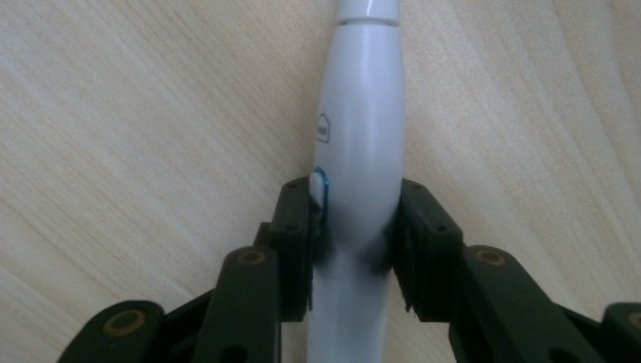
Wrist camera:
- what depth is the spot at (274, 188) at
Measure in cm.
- Estimated at 11.0 cm.
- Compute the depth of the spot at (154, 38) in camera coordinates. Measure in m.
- I'd say 0.095 m.
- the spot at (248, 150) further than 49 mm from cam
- Yes.
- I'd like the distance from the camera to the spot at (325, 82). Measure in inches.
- I'd say 3.1 in.
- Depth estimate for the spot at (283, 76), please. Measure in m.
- Its depth is about 0.098 m.
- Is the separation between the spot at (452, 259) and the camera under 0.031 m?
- No.
